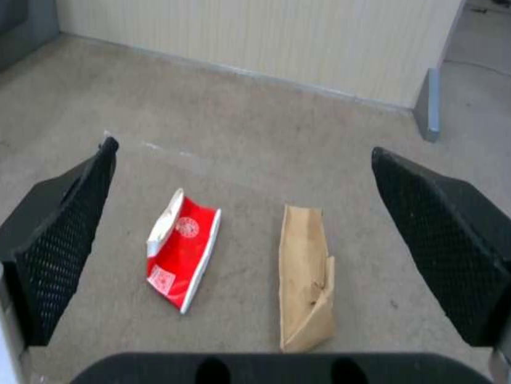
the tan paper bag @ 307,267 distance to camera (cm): 45.6
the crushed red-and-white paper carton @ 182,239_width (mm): 98
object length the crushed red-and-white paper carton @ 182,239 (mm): 147
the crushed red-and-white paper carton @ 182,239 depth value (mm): 499
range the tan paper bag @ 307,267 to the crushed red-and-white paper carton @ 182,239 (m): 0.200
